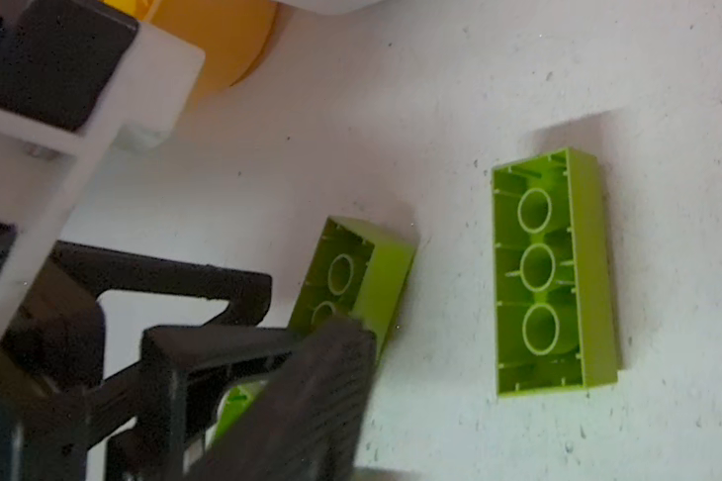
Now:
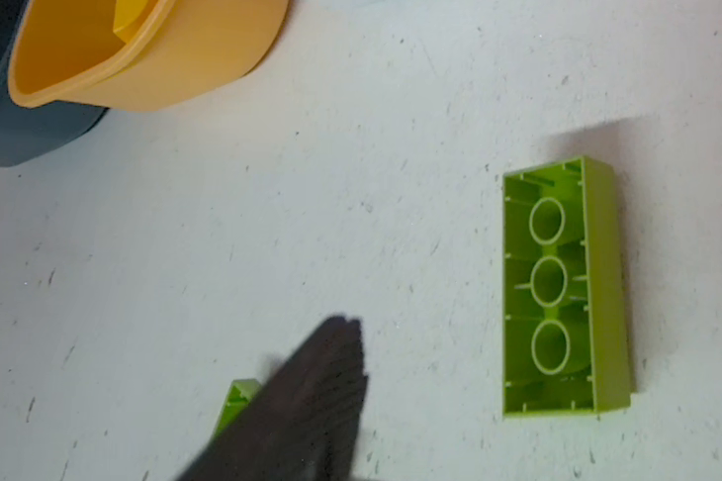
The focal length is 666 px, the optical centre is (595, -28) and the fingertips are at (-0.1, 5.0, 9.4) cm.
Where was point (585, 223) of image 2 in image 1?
[570, 211]
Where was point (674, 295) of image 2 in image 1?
[656, 276]
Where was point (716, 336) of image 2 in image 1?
[697, 312]
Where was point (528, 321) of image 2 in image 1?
[519, 306]
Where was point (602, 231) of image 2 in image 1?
[587, 218]
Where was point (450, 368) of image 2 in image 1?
[445, 356]
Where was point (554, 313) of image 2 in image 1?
[543, 297]
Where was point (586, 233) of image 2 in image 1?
[572, 220]
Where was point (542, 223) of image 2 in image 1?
[530, 213]
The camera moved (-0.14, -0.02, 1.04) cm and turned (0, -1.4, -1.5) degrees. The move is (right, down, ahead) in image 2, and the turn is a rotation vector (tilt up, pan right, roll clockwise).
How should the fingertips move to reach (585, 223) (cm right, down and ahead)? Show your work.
In image 1: (570, 211)
Lens distortion: small
Without the rotation = (570, 211) rotated by (0, 1.4, 1.5) degrees = (580, 210)
Disparity in y = 210 - 223 = -13 px
Pixels from centre = 210 - (-28) = 238 px
Depth = (focal length × move down - pixels from centre × move ahead) / disparity = (666 × (-0.02) - 238 × 1.04) / (-13) = (-13.32 - 247.52) / (-13) = -260.84 / (-13) = 20.1 cm
Right of the camera ≈ -0.3 cm
Down from the camera ≈ 7.1 cm
From the fingertips = (right, down, depth) - fingertips = (-0.3, 7.1, 20.1) - (-0.1, 5.0, 9.4) = (-0.2, 2.1, 10.7) cm
Is that point where the fingertips would close? no
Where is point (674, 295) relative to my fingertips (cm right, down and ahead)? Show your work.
In image 1: (656, 276)
Lens distortion: small
Without the rotation = (656, 276) rotated by (0, 1.4, 1.5) degrees = (664, 278)
Disparity in y = 278 - 295 = -17 px
Pixels from centre = 278 - (-28) = 306 px
Depth = (focal length × move down - pixels from centre × move ahead) / disparity = (666 × (-0.02) - 306 × 1.04) / (-17) = (-13.32 - 318.24) / (-17) = -331.56 / (-17) = 19.5 cm
Right of the camera ≈ 2.3 cm
Down from the camera ≈ 8.9 cm
From the fingertips = (right, down, depth) - fingertips = (2.3, 8.9, 19.5) - (-0.1, 5.0, 9.4) = (2.4, 3.9, 10.1) cm
Is that point where the fingertips would close? no
